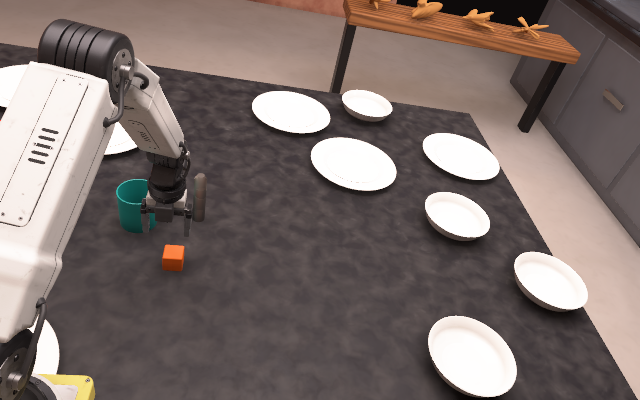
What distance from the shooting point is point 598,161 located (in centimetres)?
318.4

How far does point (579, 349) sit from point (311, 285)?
2.019 feet

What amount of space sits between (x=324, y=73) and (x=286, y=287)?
9.649 feet

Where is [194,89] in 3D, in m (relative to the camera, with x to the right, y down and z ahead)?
(-0.416, -0.366, 1.620)

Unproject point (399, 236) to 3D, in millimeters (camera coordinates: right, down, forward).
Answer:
(205, 94, 1261)

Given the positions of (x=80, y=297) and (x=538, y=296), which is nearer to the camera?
(x=80, y=297)

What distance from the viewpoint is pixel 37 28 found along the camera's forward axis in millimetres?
3386

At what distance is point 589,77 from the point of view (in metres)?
3.351

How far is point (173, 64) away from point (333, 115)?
211.4cm

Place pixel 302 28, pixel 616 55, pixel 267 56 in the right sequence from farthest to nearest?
pixel 302 28, pixel 267 56, pixel 616 55

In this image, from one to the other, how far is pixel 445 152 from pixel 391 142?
184 mm

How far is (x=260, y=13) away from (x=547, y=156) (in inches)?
108.18

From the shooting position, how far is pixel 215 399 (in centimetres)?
83.9

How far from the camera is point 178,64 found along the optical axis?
11.148ft

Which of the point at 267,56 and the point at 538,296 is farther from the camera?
the point at 267,56

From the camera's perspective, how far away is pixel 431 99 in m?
3.787

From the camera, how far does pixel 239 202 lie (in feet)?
4.060

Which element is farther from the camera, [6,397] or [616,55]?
[616,55]

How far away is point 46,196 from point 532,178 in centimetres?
318.6

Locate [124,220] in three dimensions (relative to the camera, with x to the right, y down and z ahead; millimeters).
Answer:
(-428, 45, 1069)

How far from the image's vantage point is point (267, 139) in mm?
1480

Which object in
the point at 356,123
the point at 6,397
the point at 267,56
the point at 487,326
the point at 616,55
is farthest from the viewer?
the point at 267,56

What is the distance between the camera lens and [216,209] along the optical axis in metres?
1.201
